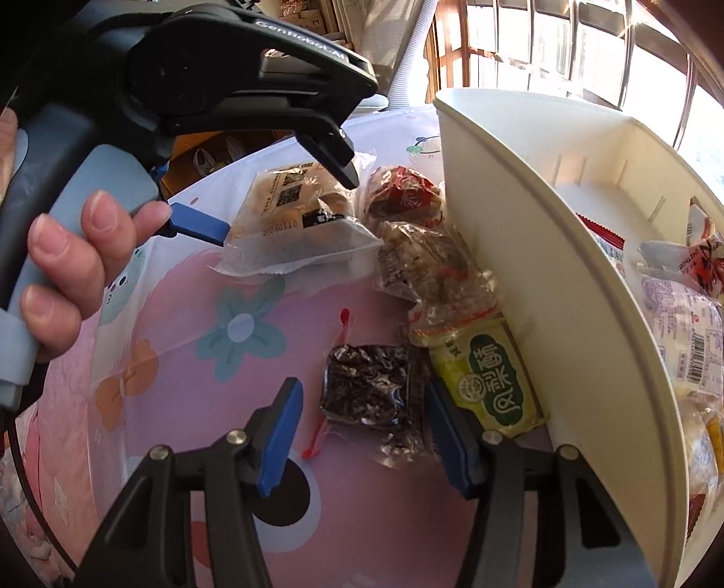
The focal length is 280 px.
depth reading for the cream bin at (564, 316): 77 mm
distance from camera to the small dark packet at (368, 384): 122 mm
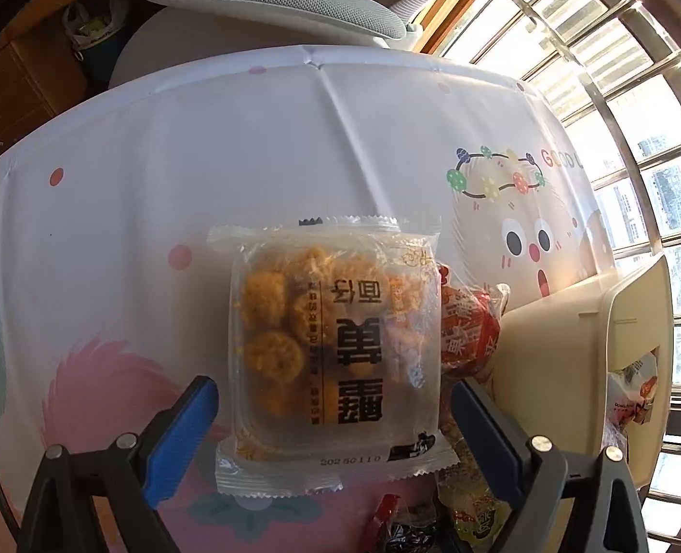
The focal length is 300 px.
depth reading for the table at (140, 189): 130 mm
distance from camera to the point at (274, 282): 104 mm
